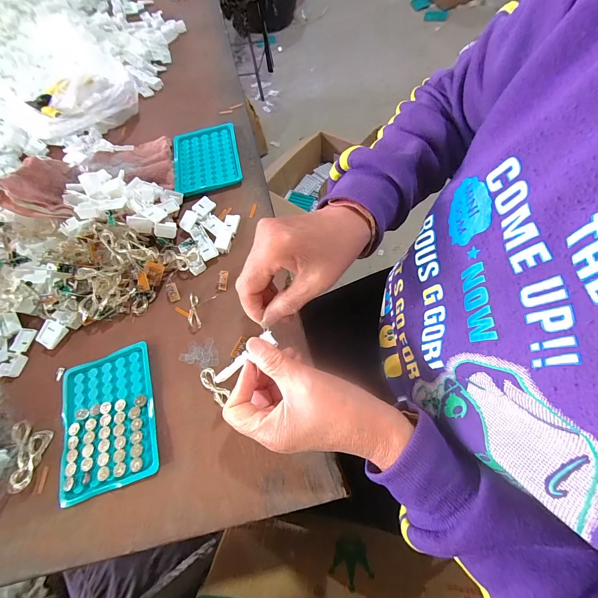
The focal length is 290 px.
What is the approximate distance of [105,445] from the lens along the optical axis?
27.8cm

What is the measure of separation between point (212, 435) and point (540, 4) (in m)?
0.40

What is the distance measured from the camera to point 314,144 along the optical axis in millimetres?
1259

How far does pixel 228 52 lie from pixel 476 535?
0.78 m

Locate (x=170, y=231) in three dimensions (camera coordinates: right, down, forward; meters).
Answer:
(-0.163, -0.085, 0.366)

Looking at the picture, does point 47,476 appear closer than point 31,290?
Yes

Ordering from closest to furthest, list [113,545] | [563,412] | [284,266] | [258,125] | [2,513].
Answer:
1. [563,412]
2. [284,266]
3. [113,545]
4. [2,513]
5. [258,125]

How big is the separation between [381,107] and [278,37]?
833 millimetres

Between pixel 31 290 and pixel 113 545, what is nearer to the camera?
pixel 113 545

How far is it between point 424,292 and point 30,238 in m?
0.45

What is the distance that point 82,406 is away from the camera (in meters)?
0.30

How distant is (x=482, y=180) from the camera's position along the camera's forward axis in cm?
19.2

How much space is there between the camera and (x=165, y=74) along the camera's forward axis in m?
0.56

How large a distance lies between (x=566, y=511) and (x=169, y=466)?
288 millimetres

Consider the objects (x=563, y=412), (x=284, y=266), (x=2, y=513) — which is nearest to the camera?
(x=563, y=412)

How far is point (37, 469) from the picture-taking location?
0.941 feet

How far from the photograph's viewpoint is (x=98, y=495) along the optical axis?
268 millimetres

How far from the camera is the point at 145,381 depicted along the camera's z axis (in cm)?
30.4

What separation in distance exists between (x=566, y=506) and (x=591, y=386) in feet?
0.22

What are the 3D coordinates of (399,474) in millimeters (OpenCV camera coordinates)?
(65, 114, 188)

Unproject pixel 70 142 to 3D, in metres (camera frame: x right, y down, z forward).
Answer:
(-0.393, -0.270, 0.498)

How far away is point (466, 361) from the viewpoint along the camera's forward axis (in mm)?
185
